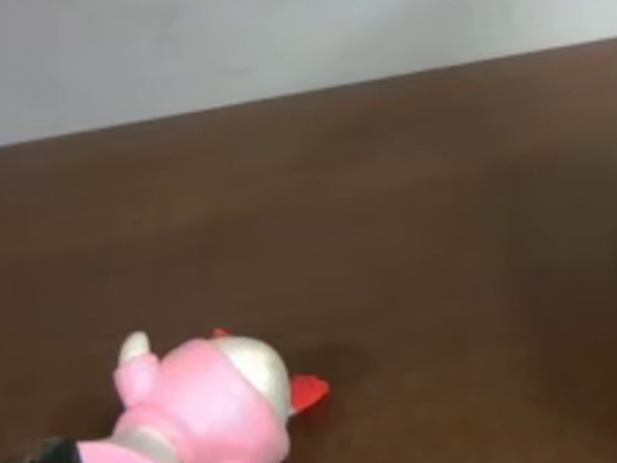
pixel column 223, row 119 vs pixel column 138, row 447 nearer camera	Pixel column 138, row 447.
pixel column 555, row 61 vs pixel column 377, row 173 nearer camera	Pixel column 377, row 173.
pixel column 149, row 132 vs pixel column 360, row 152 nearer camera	Pixel column 360, row 152.
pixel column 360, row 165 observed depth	0.53m.
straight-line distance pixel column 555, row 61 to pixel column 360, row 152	0.16m.
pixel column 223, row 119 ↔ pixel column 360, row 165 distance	0.13m.
